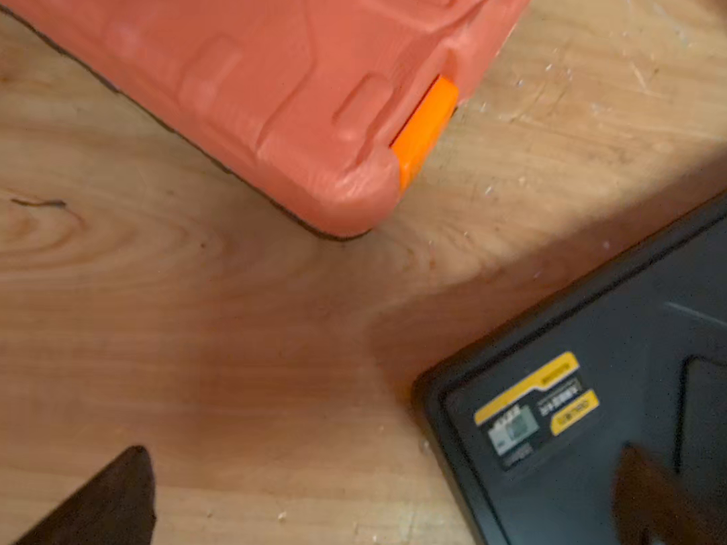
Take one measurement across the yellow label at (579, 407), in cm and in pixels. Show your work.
Actual size ≈ 1.8 cm
Endpoints: (550, 428), (596, 396)
Size in pixels = √((596 − 550)² + (428 − 396)²) = 56 px
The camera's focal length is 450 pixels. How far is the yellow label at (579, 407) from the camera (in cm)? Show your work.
Distance from the camera = focal length × actual size / size in pixels = 450 × 1.8 / 56 = 14.5 cm
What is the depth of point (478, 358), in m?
0.143
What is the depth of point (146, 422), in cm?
14.5
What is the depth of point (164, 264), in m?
0.160
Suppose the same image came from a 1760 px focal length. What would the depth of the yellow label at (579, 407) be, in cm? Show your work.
Distance from the camera = focal length × actual size / size in pixels = 1760 × 1.8 / 56 = 56.6 cm
